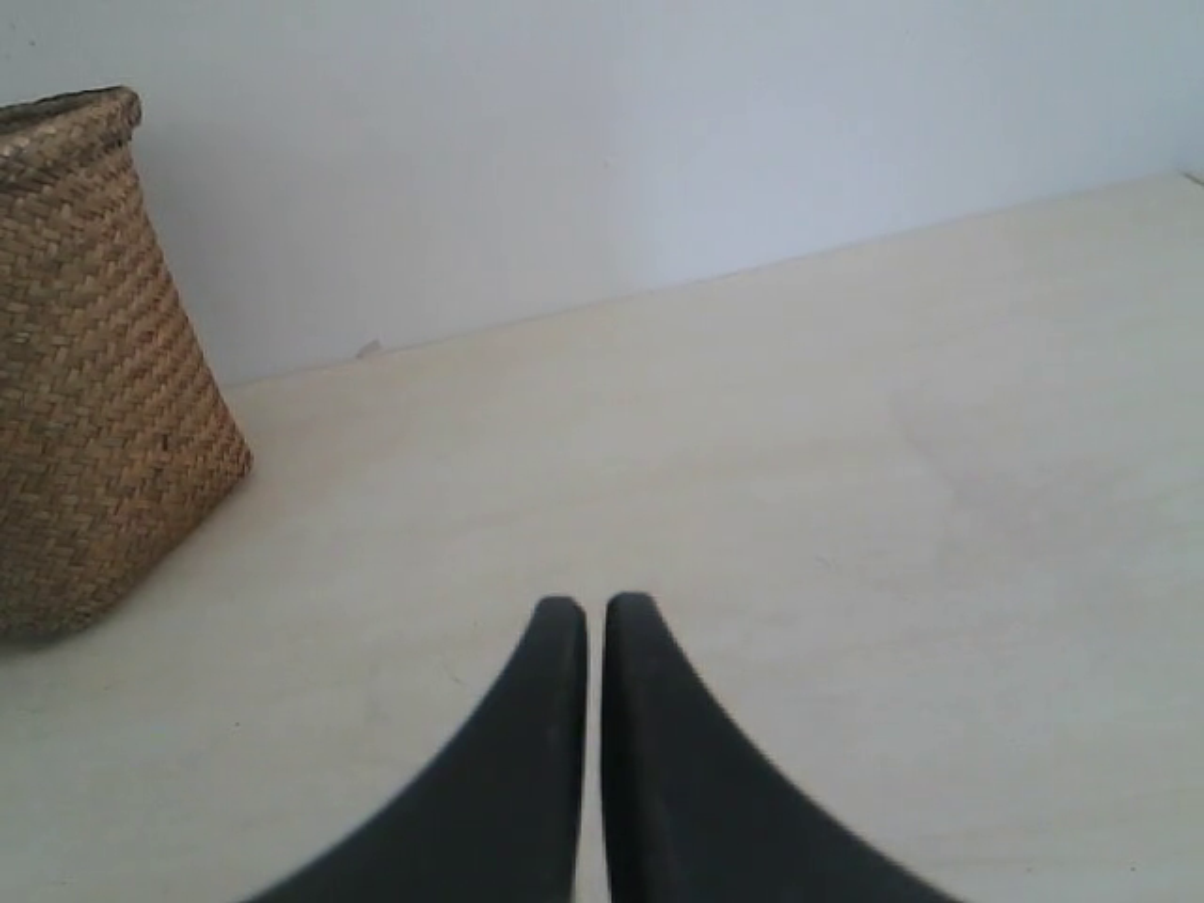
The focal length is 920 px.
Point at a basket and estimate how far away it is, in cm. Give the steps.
Location: (93, 358)
Endpoints: (126, 87), (126, 595)
Size in the image = 595 - 87 = 508 px
True size ≈ 27.9 cm
Depth = focal length × true size / size in the image = 920 × 27.9 / 508 = 50.5 cm
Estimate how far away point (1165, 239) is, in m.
0.59
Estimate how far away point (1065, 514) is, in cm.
39.6
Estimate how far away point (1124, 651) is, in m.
0.33
